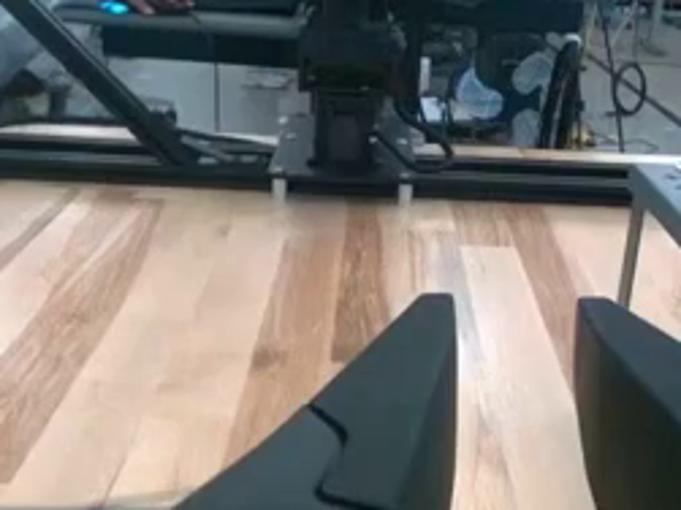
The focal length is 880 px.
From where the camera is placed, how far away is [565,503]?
0.39m

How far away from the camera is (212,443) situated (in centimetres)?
43.0

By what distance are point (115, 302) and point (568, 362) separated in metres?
0.28

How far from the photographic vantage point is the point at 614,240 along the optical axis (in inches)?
27.14

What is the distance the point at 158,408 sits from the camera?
460 millimetres

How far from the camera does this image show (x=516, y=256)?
0.65 metres

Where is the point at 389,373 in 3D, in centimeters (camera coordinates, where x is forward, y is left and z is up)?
(8.4, -0.5, -1.1)

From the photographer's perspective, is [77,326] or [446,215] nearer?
[77,326]

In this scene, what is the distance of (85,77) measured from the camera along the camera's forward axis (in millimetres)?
743

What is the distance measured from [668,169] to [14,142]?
2.010 ft

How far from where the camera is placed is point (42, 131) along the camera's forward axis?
0.86 meters

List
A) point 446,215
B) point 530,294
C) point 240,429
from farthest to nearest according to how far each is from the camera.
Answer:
point 446,215 → point 530,294 → point 240,429

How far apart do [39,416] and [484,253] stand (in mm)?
336

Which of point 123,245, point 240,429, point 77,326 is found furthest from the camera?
point 123,245

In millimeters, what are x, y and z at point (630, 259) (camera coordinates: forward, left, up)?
(413, -139, -2)

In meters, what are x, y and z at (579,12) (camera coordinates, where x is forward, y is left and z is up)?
(1.335, -0.376, 0.381)

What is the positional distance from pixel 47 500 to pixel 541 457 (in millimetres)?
220

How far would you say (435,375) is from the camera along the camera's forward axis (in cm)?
8.3

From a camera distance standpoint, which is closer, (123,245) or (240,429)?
(240,429)

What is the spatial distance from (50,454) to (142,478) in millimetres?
48

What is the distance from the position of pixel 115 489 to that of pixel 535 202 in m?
0.48

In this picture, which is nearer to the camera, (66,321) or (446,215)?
(66,321)

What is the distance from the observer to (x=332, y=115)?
29.78 inches
